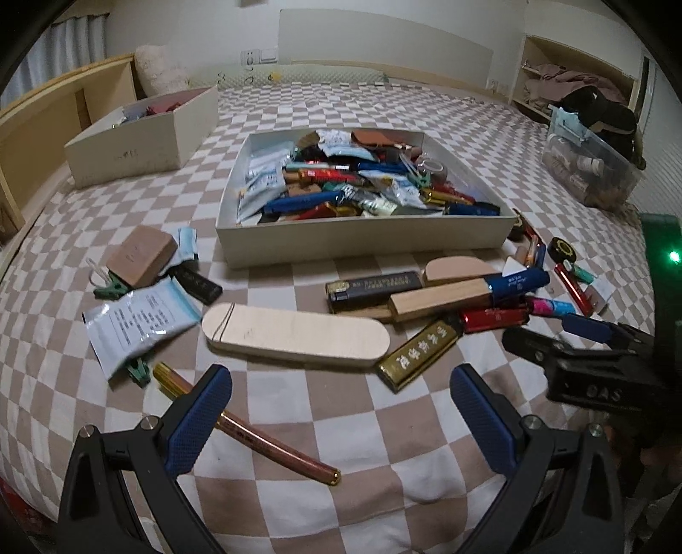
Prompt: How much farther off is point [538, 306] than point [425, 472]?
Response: 84 millimetres

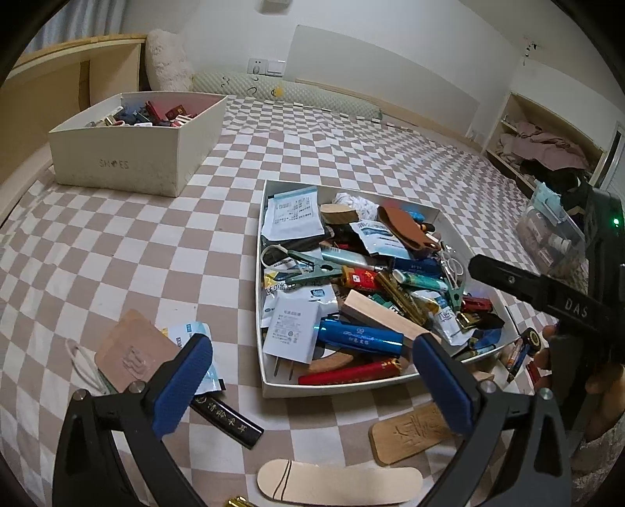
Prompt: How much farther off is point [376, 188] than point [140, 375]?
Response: 340 millimetres

